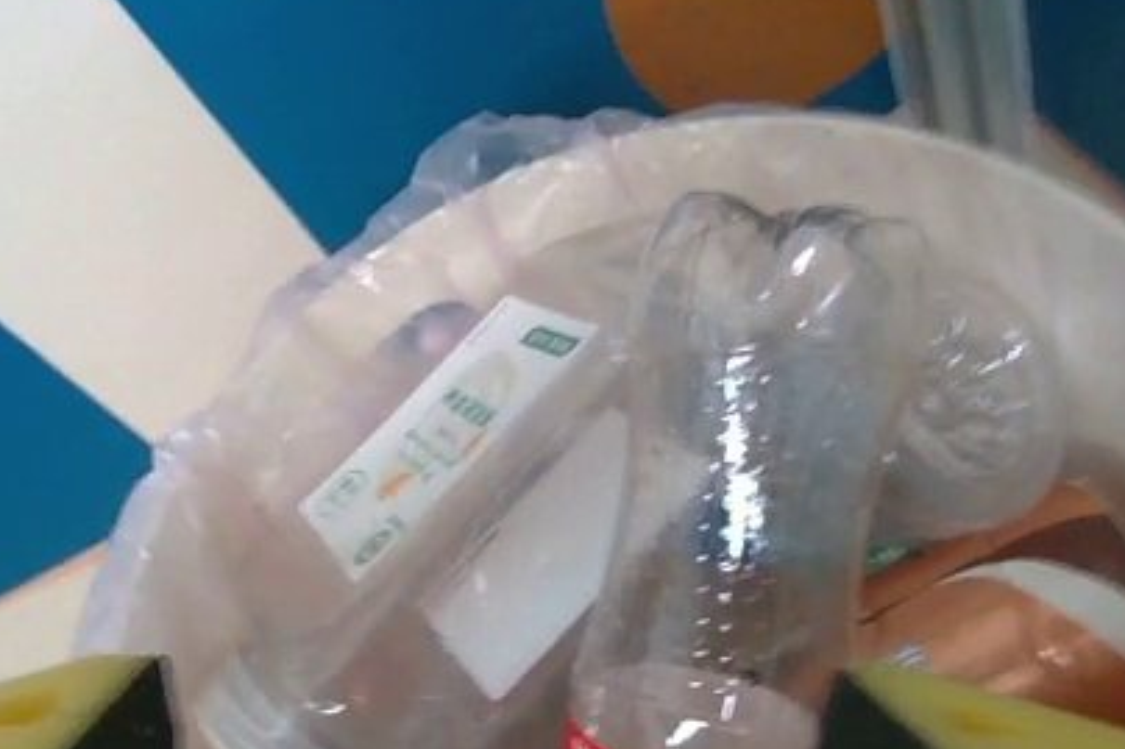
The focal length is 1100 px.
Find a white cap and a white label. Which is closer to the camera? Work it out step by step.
White cap: at (268, 747), depth ≈ 26.4 cm
White label: at (508, 360), depth ≈ 31.1 cm
Depths: 26.4 < 31.1
Closer to the camera: white cap
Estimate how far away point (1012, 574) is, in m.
0.259
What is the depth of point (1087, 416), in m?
0.246
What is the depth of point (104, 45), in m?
0.373
